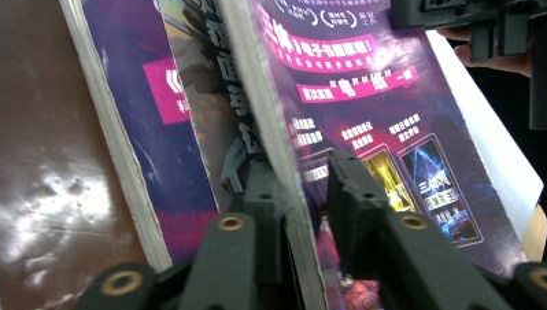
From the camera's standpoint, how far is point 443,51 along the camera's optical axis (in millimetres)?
417

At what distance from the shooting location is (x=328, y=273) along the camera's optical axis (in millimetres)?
88

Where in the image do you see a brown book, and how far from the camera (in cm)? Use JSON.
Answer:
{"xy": [51, 161], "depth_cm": 8.6}

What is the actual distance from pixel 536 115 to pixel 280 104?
0.221 m

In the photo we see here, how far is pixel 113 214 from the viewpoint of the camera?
0.291 feet

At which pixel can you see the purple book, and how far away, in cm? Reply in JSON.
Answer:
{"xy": [372, 128], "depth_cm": 16.6}

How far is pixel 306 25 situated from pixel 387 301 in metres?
0.151

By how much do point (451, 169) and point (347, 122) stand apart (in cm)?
7.5

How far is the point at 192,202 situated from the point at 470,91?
0.449 m

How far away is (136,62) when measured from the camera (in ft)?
0.339

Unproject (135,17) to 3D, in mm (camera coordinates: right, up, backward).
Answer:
(-52, 52, -112)

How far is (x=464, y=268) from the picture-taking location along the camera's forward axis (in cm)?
5.4

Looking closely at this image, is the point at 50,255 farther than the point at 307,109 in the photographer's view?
No

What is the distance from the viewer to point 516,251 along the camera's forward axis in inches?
6.53

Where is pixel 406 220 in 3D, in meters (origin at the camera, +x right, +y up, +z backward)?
(0.032, -0.016, -0.070)

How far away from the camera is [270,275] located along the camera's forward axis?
3.03 inches

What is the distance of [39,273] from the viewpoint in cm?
7.3

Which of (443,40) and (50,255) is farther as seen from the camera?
(443,40)
